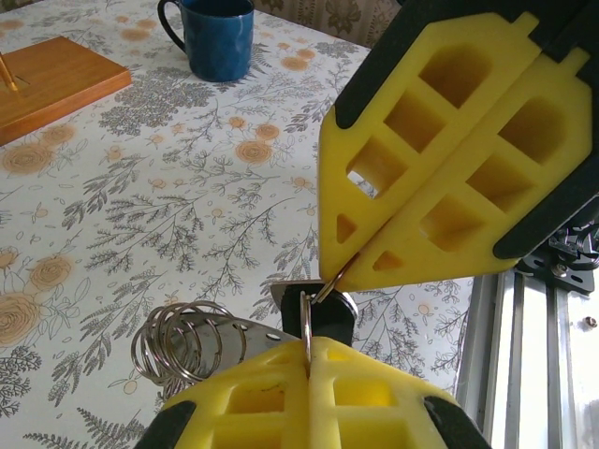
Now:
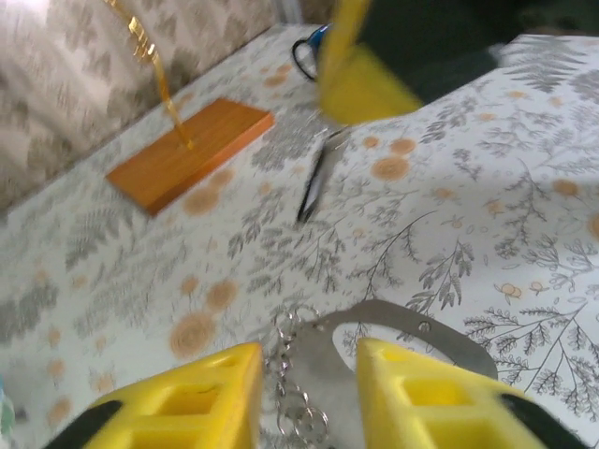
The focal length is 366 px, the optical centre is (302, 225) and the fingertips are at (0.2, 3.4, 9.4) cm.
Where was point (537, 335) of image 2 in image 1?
[368, 311]
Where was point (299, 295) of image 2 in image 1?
[150, 273]
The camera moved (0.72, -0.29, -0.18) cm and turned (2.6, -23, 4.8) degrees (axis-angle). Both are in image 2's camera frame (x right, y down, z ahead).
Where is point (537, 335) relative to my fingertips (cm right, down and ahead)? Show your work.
In image 1: (368, 311)
Lens distortion: small, but the point shifts too little to triangulate reliably
Depth: about 25.0 cm
Right of the camera: about 16.3 cm
Down from the camera: about 7.6 cm
Offset = (right, down, depth) - fingertips = (16.3, 7.6, 25.0) - (0.2, 3.4, 9.4) = (16.1, 4.2, 15.6) cm
Between the fingers? no
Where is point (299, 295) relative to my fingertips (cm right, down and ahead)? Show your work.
In image 1: (150, 273)
Lens distortion: small, but the point shifts too little to triangulate reliably
Depth: about 31.4 cm
Right of the camera = (x - centre x) * depth / focal length = (299 - 302) * 31.4 / 366 = -0.3 cm
Down from the camera = (y - centre y) * depth / focal length = (295 - 225) * 31.4 / 366 = 6.0 cm
Offset = (right, down, depth) - fingertips = (-0.3, 6.0, 31.4) - (0.2, 3.4, 9.4) = (-0.5, 2.6, 22.0) cm
Between the fingers? no
